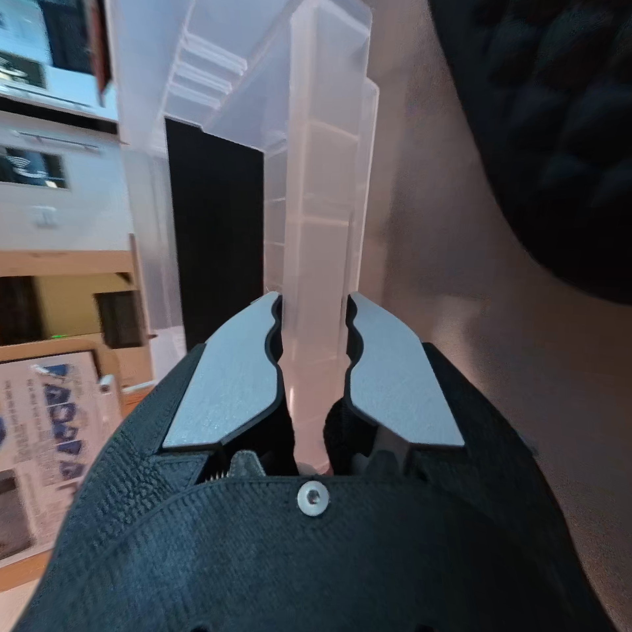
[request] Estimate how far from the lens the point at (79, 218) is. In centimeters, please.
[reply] Approximately 358.3 cm.
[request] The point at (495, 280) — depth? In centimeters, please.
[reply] It's 10.9 cm away.
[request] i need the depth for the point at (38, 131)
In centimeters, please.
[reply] Somewhere near 336.5 cm.
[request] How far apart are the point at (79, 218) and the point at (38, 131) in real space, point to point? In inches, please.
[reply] approx 43.2 in
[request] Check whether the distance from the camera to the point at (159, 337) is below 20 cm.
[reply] no
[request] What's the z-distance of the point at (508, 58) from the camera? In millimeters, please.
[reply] I'd say 82 mm.
